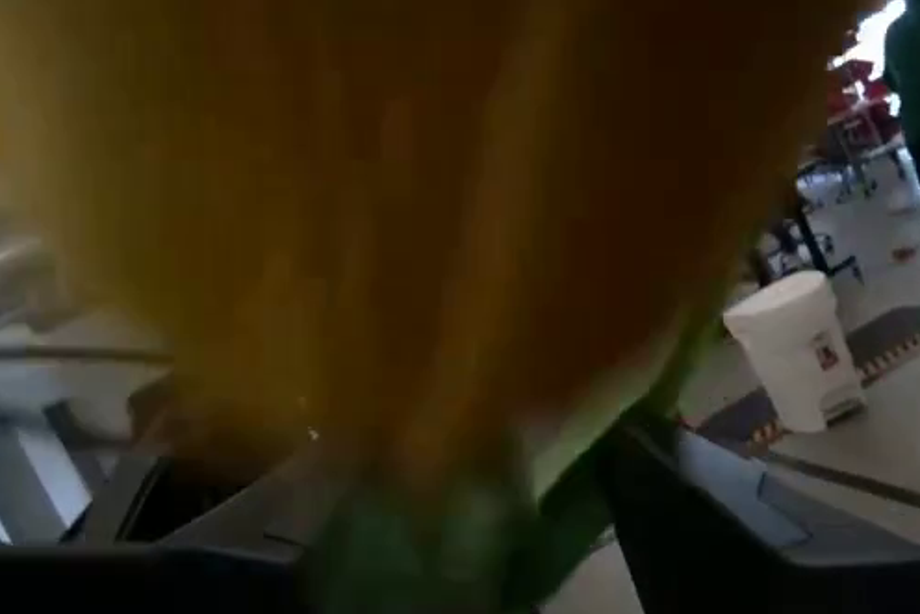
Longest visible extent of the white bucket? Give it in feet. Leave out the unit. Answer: 2
